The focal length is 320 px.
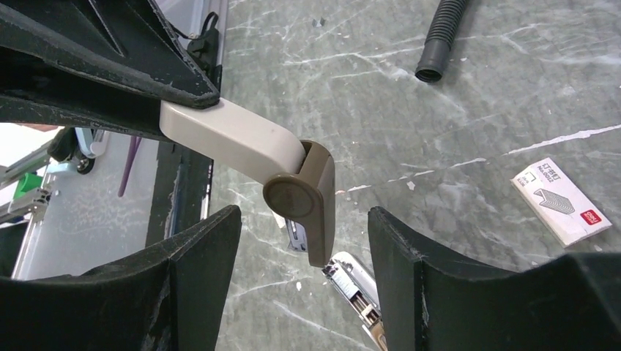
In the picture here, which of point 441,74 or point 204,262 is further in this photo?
point 441,74

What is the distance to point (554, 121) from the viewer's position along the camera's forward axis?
239mm

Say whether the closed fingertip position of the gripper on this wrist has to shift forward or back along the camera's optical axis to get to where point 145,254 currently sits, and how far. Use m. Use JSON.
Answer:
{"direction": "back", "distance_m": 0.059}

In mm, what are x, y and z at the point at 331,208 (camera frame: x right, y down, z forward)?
(7, 15, 144)

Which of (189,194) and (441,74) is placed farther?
(189,194)

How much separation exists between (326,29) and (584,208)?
12.98 inches

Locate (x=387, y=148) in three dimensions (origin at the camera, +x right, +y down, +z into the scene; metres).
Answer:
(0.068, -0.024, 0.304)

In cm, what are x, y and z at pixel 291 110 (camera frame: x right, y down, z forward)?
(-3.1, -7.8, 38.9)

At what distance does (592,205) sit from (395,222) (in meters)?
0.165

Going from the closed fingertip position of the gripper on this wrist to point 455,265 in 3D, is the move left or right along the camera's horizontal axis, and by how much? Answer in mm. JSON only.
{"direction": "right", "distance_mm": 38}

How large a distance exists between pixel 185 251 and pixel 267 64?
0.393 meters

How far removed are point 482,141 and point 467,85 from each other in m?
0.057

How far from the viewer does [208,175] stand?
0.428m

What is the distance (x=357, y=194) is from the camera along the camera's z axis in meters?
0.305

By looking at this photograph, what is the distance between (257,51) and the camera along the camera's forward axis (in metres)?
0.463

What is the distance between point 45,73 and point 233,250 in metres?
0.106

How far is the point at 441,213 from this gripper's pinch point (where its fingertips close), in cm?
15.6

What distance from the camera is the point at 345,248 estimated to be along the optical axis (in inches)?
11.57

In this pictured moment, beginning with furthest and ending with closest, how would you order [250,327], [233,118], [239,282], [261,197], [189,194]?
[189,194]
[261,197]
[239,282]
[250,327]
[233,118]

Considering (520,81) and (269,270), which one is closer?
(520,81)

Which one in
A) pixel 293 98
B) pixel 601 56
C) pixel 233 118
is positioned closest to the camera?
pixel 233 118

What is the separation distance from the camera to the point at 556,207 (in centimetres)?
20.4

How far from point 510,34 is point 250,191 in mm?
306

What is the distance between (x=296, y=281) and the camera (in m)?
0.308

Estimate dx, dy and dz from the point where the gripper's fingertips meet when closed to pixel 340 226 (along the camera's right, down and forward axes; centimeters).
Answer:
(2.9, 3.1, 15.4)

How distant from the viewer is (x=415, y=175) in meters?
0.281

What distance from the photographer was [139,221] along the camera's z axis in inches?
18.63
